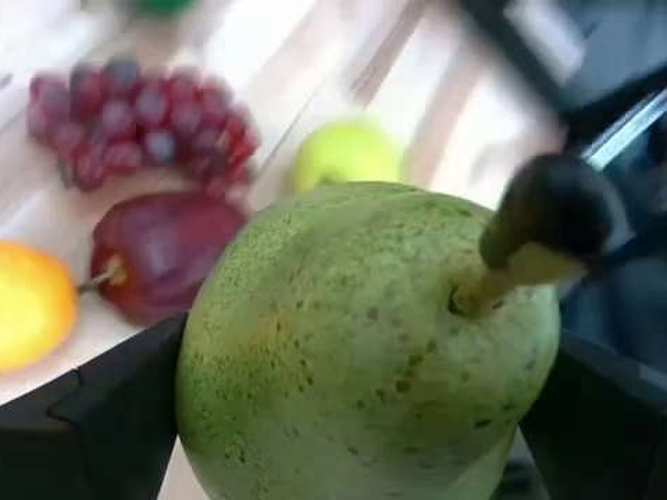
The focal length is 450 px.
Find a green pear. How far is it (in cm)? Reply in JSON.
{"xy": [361, 346], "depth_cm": 6.6}
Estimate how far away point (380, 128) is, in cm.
38.9
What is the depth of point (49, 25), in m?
0.260
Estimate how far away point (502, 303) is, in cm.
6.2
